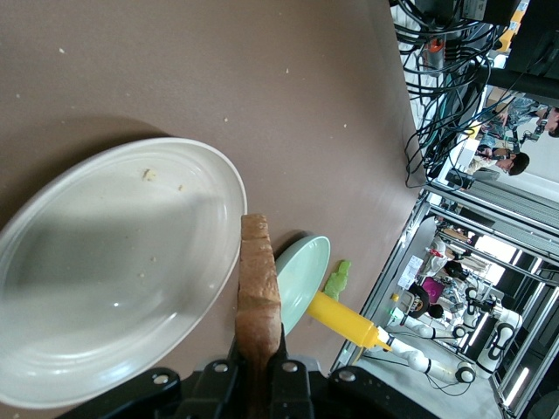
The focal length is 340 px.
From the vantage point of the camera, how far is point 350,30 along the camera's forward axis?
37.6 cm

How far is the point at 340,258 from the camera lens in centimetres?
77.6

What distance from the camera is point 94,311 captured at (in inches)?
9.12

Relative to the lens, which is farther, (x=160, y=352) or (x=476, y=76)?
(x=476, y=76)

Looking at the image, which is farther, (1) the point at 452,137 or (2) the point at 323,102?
(1) the point at 452,137

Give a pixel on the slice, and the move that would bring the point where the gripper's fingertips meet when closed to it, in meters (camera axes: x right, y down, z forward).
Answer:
[260, 288], offset (0.001, -0.030, -0.018)

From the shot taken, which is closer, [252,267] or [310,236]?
[252,267]

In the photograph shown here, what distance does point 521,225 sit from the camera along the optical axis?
4.199ft

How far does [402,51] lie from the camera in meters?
0.54

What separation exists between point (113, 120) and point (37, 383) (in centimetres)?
17.1

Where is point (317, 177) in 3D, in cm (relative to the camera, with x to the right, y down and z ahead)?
(4.9, -5.0, 47.7)

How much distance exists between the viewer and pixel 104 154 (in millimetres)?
175

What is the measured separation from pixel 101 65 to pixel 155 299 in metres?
0.18

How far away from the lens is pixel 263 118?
31.6 centimetres

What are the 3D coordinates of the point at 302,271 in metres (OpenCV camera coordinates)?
(0.034, 0.096, 0.568)

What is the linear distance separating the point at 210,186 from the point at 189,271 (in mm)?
80

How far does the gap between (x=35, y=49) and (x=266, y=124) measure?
0.646 ft

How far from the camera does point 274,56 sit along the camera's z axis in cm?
29.1

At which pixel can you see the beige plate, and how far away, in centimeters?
[113, 271], 23.1 centimeters
